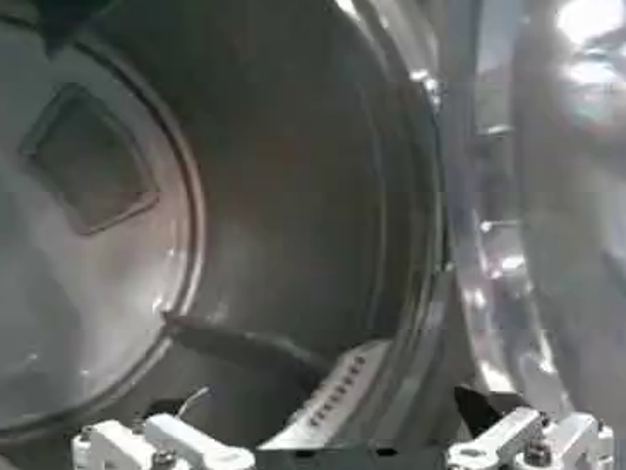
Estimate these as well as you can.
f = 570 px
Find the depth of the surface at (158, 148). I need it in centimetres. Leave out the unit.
130.7

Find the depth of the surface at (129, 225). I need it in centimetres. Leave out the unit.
129.0

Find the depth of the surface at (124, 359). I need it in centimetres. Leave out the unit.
129.8

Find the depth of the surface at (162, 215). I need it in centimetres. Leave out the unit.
133.5

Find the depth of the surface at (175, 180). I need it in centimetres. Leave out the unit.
133.3

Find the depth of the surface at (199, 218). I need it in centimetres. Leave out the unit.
133.1

